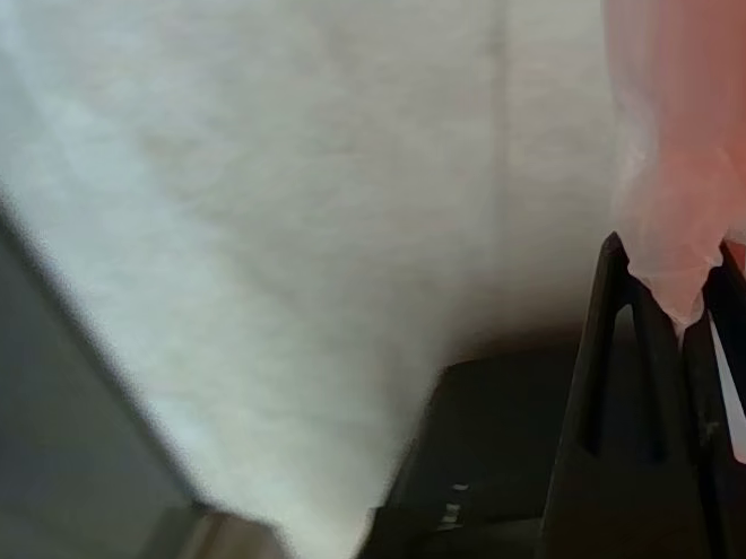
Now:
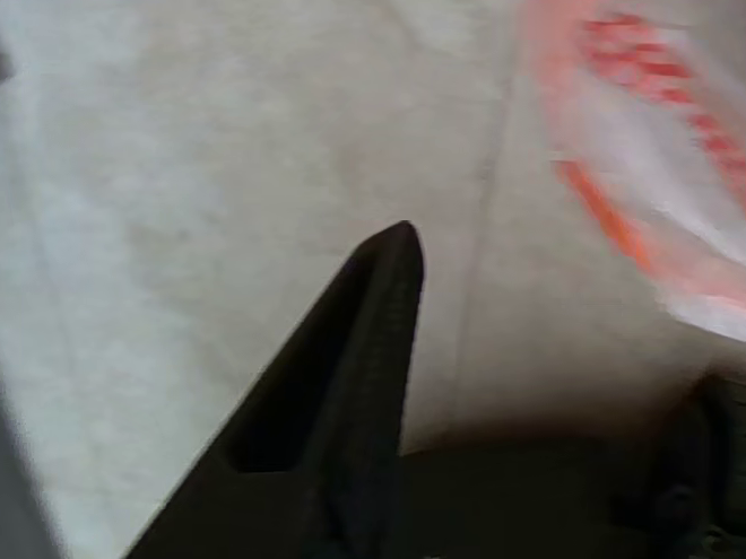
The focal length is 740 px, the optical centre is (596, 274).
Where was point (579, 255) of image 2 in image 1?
[618, 137]
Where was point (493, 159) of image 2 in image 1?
[501, 27]
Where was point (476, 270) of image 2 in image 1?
[503, 161]
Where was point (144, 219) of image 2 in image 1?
[149, 127]
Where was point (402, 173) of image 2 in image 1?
[402, 53]
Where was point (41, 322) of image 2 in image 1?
[86, 239]
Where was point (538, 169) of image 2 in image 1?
[556, 35]
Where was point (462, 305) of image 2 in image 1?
[495, 201]
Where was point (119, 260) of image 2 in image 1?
[138, 172]
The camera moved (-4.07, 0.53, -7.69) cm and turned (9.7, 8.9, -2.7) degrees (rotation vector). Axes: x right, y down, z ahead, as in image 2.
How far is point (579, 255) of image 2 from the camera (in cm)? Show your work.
Same point in image 1: (618, 137)
Lens distortion: small
Corrected for the turn = (618, 137) rotated by (-9.7, -8.9, 2.7) degrees = (506, 262)
Parallax in x = 506 - 579 = -73 px
Pixels from centre = 506 - 596 = -90 px
Depth = (focal length * move right - pixels from centre * move ahead) / parallax = (740 * (-4.07) - (-90) * (-7.69)) / (-73) = (-3011.8 - 692.1) / (-73) = -3703.9 / (-73) = 50.7 cm
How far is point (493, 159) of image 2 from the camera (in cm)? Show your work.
Same point in image 1: (501, 27)
Lens distortion: small
Corrected for the turn = (501, 27) rotated by (-9.7, -8.9, 2.7) degrees = (396, 148)
Parallax in x = 396 - 493 = -97 px
Pixels from centre = 396 - 596 = -200 px
Depth = (focal length * move right - pixels from centre * move ahead) / parallax = (740 * (-4.07) - (-200) * (-7.69)) / (-97) = (-3011.8 - 1538) / (-97) = -4549.8 / (-97) = 46.9 cm
